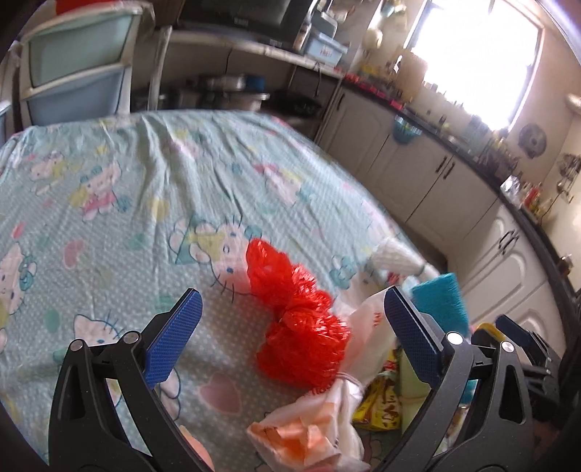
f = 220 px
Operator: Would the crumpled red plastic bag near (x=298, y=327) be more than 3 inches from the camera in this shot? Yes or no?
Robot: yes
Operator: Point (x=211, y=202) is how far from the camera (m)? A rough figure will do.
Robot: 0.27
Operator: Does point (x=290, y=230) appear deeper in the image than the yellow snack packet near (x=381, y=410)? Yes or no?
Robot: yes
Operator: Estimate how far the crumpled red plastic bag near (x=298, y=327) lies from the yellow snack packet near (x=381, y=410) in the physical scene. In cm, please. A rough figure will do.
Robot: 11
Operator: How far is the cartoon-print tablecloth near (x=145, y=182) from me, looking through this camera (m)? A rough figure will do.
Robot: 0.25
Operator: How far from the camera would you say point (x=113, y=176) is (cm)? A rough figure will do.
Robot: 24
